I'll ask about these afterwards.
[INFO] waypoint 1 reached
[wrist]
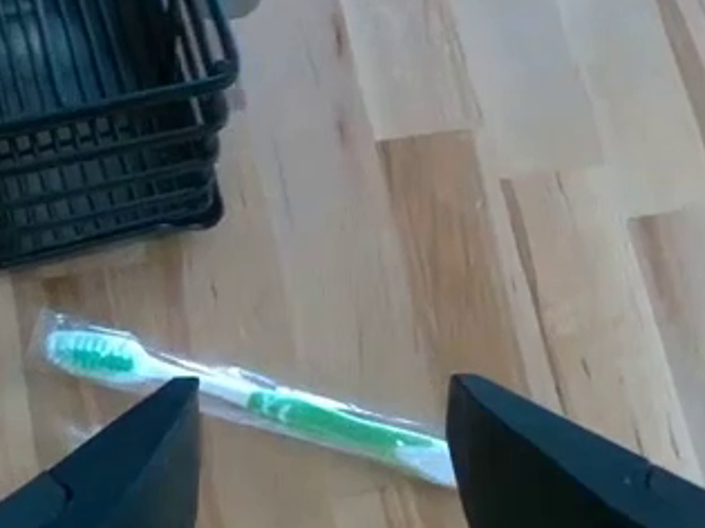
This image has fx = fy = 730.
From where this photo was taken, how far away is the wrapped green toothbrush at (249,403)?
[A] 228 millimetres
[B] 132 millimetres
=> [A] 228 millimetres
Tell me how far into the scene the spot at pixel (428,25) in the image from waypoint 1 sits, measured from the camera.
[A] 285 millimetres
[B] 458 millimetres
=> [A] 285 millimetres
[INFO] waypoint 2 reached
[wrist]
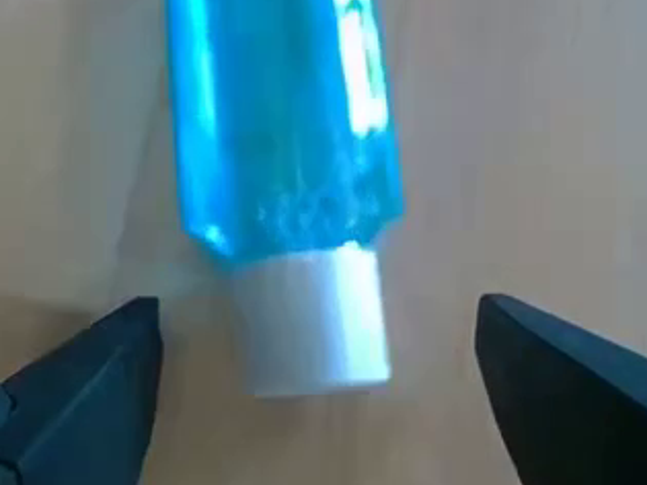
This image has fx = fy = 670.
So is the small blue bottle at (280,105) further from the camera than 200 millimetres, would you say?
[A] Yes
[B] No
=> [B] No
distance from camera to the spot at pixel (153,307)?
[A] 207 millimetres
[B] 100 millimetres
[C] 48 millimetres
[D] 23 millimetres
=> [B] 100 millimetres
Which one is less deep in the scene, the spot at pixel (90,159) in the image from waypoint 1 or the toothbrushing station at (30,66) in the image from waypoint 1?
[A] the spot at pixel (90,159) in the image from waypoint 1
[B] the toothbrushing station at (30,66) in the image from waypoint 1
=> [A] the spot at pixel (90,159) in the image from waypoint 1
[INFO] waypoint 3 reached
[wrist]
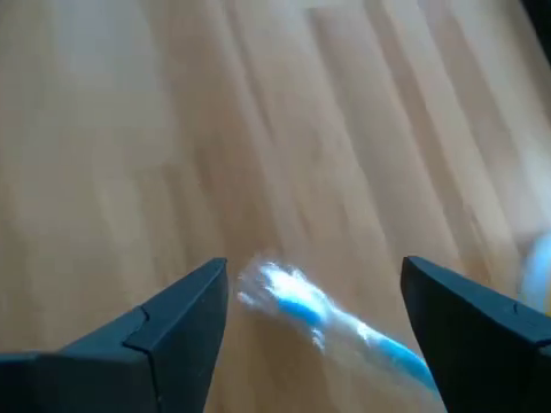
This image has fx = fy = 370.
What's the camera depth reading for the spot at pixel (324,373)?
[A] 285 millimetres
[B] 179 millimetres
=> [B] 179 millimetres
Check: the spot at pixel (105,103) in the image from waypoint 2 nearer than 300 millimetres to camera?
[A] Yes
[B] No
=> [A] Yes
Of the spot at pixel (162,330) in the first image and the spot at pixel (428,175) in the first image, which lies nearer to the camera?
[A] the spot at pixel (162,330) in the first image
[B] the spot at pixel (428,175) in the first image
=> [A] the spot at pixel (162,330) in the first image
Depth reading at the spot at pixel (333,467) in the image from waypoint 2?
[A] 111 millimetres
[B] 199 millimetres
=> [A] 111 millimetres
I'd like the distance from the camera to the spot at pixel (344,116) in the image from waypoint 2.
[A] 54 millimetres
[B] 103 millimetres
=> [B] 103 millimetres
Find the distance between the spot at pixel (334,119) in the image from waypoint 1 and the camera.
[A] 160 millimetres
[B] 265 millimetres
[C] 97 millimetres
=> [B] 265 millimetres
